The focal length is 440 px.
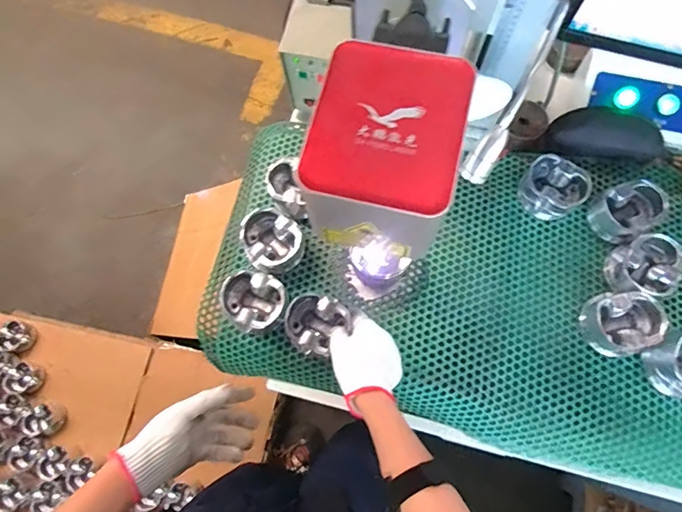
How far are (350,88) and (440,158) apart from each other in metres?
0.078

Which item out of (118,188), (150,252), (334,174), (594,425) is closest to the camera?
(334,174)

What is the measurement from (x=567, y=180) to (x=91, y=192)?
1.596 metres

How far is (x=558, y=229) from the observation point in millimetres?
660

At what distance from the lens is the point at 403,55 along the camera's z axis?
0.303 metres

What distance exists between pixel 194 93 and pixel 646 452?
169.3cm

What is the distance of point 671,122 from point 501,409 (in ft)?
1.675

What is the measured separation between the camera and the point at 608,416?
59.3 centimetres

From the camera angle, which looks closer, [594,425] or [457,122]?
[457,122]

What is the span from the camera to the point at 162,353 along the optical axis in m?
1.260

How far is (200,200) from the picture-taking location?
4.767 feet

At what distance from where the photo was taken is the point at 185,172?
163.8cm

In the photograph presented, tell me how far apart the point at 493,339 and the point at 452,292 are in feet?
0.276

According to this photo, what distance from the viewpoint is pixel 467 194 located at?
0.674 m

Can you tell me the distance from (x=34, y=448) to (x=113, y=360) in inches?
10.99

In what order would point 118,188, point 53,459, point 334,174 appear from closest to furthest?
1. point 334,174
2. point 53,459
3. point 118,188

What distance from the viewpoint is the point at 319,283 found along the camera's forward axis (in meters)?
0.646

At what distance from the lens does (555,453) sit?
1.967 ft

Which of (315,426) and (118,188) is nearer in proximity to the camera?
(315,426)

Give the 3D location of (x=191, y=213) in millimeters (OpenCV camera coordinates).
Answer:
(-494, -140, 1466)

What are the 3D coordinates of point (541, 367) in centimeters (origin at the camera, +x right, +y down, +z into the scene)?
(27.4, 15.1, 60.7)

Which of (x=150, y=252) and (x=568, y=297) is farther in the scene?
(x=150, y=252)

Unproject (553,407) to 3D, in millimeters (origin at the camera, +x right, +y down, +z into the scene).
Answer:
(285, 203, 597)
